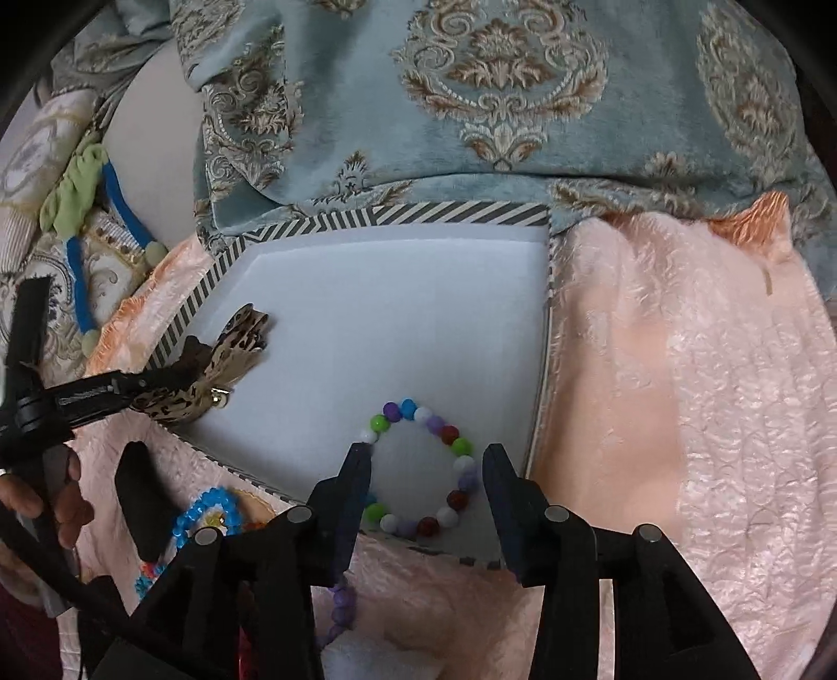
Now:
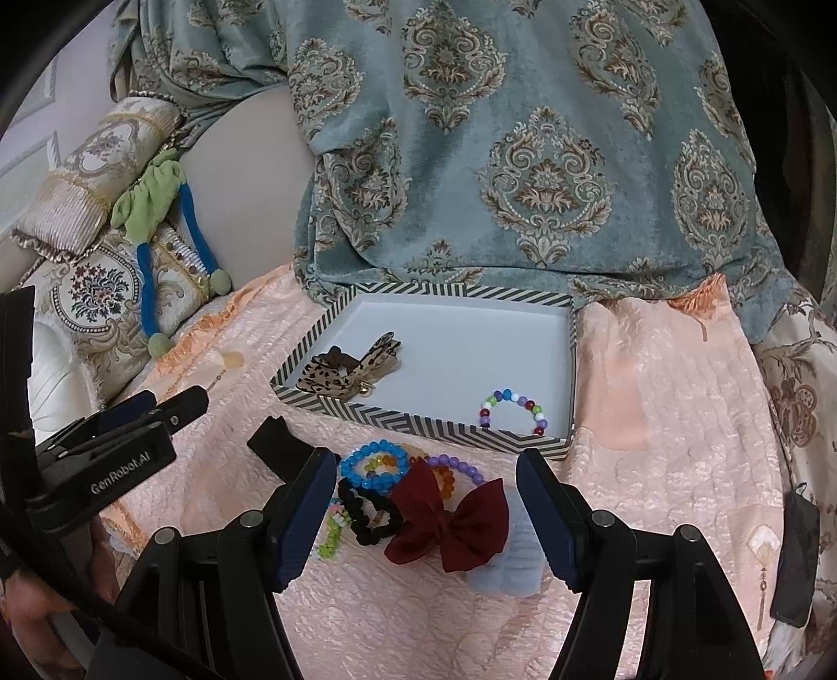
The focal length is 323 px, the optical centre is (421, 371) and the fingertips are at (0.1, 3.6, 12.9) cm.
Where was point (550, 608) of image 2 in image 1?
out of view
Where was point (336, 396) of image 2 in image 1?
[177, 419]
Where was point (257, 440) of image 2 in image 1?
[118, 476]
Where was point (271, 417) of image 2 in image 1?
[131, 443]
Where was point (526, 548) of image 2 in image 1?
out of view
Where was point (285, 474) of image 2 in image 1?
[129, 523]
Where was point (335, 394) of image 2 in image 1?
[175, 417]
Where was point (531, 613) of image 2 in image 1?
out of view
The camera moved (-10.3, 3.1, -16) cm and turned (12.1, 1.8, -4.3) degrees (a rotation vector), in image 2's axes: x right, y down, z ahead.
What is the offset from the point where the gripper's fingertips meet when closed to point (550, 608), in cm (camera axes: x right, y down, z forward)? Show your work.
Match in image 1: out of view, so can't triangulate
Depth ≈ 16.3 cm
Right of the camera ≈ 8.7 cm
Down from the camera ≈ 16.1 cm
From the fingertips = (right, down, depth) − fingertips = (8.7, 16.1, 16.3) − (0.1, 3.6, 12.9) = (8.6, 12.5, 3.4) cm
Between the fingers? no
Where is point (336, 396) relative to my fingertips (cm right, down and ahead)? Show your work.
Match in image 1: (177, 419)
Lens distortion: too large to triangulate
Depth ≈ 33.7 cm
Right of the camera ≈ -9.1 cm
Down from the camera ≈ 2.6 cm
From the fingertips = (right, down, depth) − fingertips = (-9.1, 2.6, 33.7) − (0.1, 3.6, 12.9) = (-9.2, -1.0, 20.8) cm
Between the fingers? no
